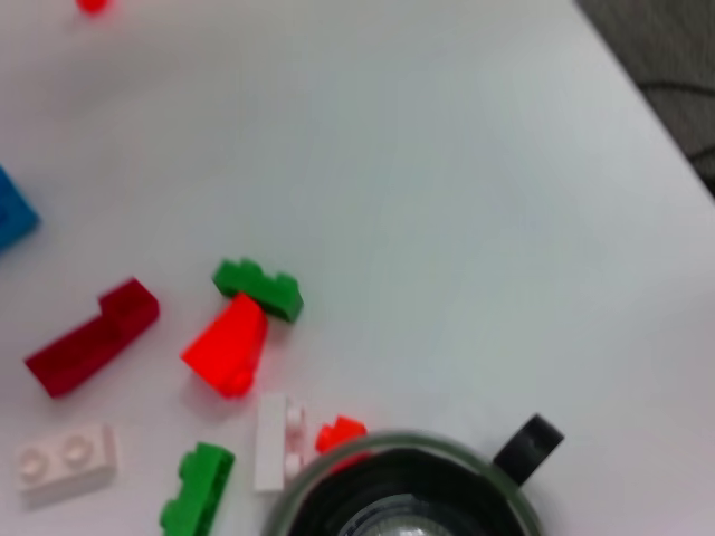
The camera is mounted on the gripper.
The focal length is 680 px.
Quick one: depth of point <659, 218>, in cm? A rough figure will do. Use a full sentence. From where the picture was taken, point <659, 218> is about 25 cm away.
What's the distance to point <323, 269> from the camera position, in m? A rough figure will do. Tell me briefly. From the lens, point <323, 269> is about 0.26 m away.
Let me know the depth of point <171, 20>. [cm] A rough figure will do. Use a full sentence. From where the picture was taken, point <171, 20> is about 33 cm away.
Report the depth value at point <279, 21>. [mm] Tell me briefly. Measured from the camera, point <279, 21> is 318 mm away.
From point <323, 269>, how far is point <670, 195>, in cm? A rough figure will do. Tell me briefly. The estimated distance from point <670, 195> to point <323, 269> is 13 cm.
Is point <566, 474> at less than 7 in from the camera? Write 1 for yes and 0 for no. 0
